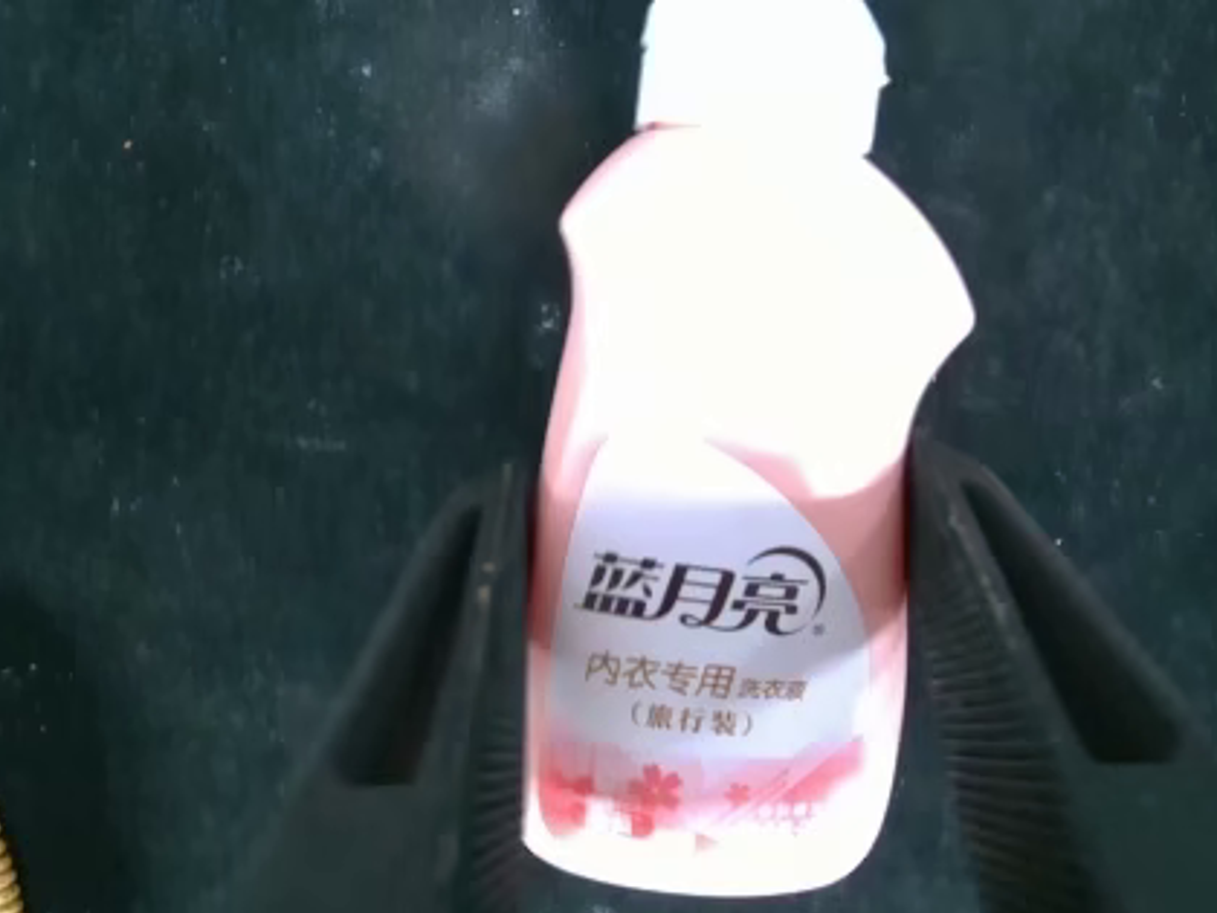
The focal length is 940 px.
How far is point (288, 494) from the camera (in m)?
0.14
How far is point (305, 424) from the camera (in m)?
0.14
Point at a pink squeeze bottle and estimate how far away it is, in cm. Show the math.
Pixel: (766, 294)
Opposite edges: (552, 427), (902, 459)
Size in pixels = sqrt((902 - 552)**2 + (459 - 427)**2) = 351 px
True size ~ 4.1 cm
Depth = focal length * true size / size in pixels = 940 * 4.1 / 351 = 11.0 cm
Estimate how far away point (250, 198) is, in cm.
13.6
